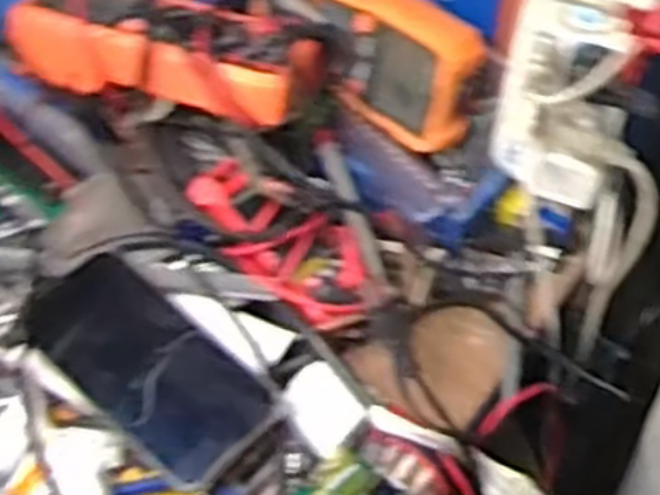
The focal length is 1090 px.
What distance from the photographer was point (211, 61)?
26.31 inches

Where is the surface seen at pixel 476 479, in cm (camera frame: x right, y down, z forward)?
(9.3, 14.7, 69.1)

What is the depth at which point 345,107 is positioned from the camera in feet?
2.44

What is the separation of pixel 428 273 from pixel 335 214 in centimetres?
7.2

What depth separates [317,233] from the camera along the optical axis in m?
0.69

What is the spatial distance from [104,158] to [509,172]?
25.8 centimetres

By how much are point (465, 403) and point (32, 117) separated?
32.3 centimetres

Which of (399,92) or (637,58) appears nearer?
(637,58)

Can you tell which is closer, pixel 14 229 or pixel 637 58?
pixel 637 58

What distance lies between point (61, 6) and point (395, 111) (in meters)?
0.22

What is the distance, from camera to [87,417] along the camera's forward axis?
656mm

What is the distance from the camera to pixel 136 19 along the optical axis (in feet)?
2.26

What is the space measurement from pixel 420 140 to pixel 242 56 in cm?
13.2

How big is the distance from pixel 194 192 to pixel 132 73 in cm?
8.2

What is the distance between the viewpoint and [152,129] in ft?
2.31

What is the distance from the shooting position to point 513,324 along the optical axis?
71.0 cm

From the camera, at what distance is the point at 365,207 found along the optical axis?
0.74m

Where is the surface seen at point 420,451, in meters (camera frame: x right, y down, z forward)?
(0.055, 0.124, 0.664)

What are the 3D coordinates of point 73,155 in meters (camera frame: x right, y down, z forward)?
(-0.157, -0.057, 0.685)

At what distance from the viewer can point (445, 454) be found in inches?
26.18
